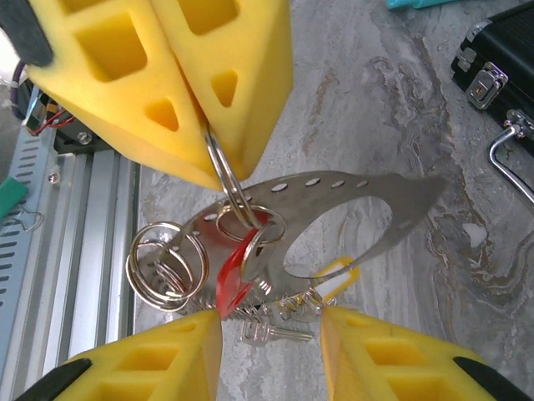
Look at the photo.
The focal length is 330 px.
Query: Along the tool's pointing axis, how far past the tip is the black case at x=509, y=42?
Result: 9.7 inches
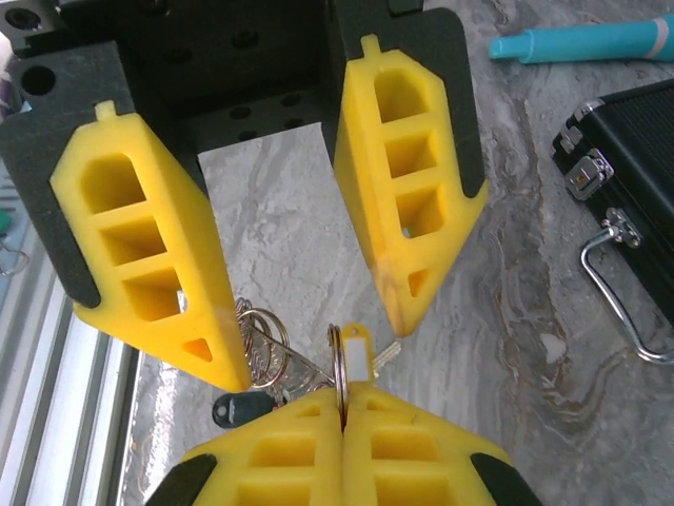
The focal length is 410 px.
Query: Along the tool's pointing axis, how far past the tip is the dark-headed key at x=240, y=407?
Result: 4.8 inches
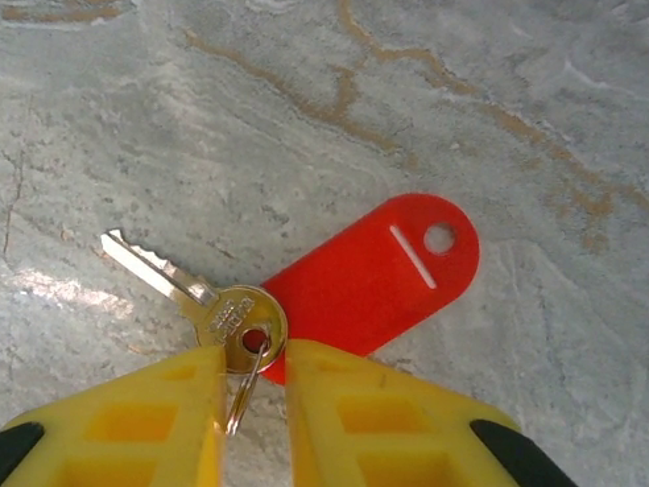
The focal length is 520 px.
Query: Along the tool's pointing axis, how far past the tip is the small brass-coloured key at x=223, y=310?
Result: 0.3 inches
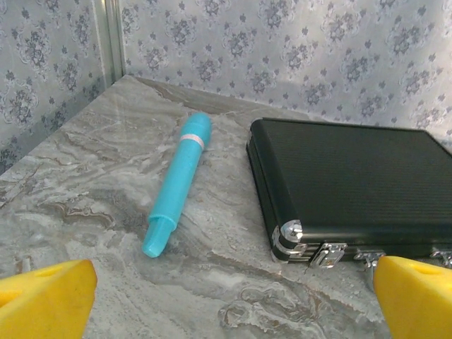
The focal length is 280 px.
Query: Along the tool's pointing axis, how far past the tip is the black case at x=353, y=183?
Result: 8.4 inches
